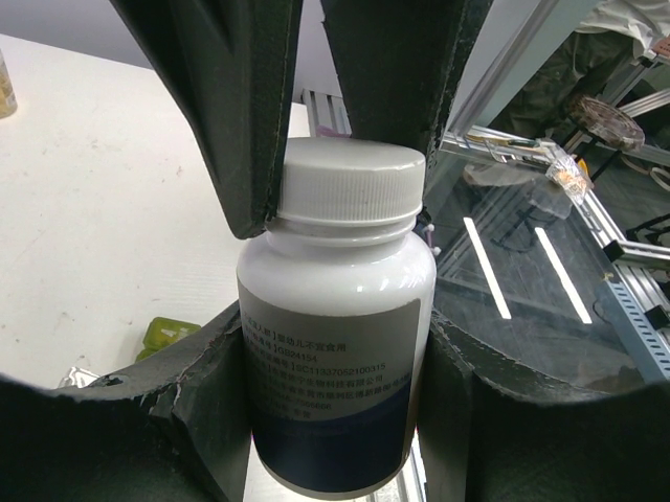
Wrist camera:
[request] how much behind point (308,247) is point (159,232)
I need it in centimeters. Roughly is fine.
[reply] 33 centimetres.
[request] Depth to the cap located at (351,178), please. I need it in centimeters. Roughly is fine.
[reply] 8 centimetres.
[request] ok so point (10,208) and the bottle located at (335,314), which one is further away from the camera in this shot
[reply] Point (10,208).
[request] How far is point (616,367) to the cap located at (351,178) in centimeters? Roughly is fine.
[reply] 59 centimetres.
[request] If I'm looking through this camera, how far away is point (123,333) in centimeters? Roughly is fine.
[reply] 34 centimetres.
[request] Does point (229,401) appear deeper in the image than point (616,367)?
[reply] No.
